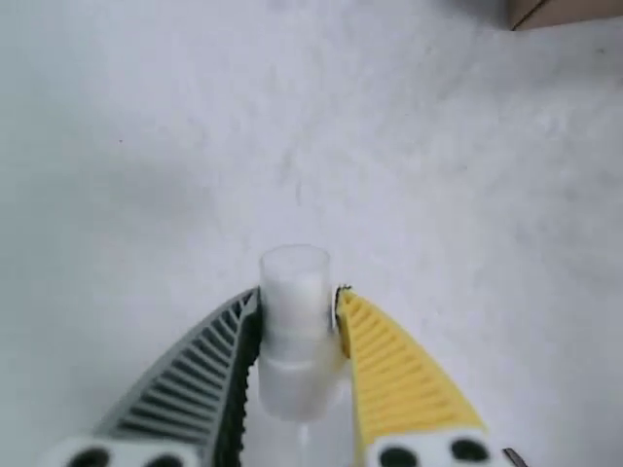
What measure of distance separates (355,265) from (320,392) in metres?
0.107

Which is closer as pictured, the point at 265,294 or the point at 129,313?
the point at 265,294

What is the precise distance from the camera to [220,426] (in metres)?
0.082

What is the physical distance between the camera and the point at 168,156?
0.231 metres

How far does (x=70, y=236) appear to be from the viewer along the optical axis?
0.796 ft

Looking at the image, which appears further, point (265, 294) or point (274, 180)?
point (274, 180)

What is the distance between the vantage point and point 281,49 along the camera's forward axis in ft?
0.712

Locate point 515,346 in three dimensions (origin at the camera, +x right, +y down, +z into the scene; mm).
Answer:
(104, 57, 227)

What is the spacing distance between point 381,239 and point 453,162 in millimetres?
52

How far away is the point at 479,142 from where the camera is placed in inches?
8.45

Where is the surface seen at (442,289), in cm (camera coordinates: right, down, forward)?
(6.7, 2.8, 22.7)

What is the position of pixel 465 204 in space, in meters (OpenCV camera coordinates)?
(0.076, -0.015, 0.220)

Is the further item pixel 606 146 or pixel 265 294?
pixel 606 146

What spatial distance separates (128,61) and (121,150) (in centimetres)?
4.5

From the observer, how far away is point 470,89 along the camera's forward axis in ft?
0.694

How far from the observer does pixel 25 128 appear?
0.236 m

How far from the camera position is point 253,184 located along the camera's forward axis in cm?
22.9

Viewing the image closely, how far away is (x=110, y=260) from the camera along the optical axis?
0.797 ft

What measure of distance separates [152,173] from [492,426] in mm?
224

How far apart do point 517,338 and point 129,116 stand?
231 millimetres

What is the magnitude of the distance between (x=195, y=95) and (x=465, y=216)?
150 mm
